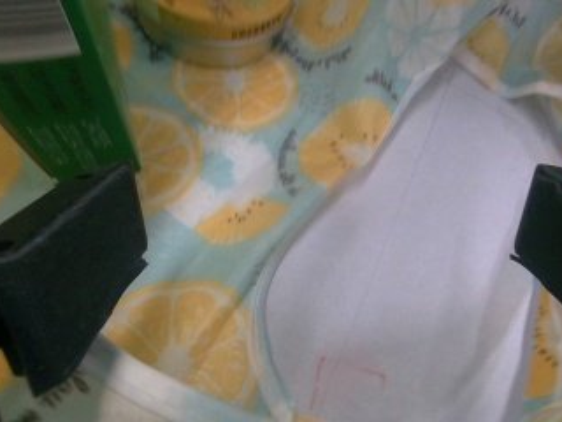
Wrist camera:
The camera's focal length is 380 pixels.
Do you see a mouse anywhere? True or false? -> false
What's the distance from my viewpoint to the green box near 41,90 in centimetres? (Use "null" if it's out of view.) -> 9.8 centimeters
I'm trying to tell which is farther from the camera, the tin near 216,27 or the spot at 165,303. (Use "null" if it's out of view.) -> the tin near 216,27
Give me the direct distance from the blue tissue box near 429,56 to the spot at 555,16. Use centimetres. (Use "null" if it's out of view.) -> null
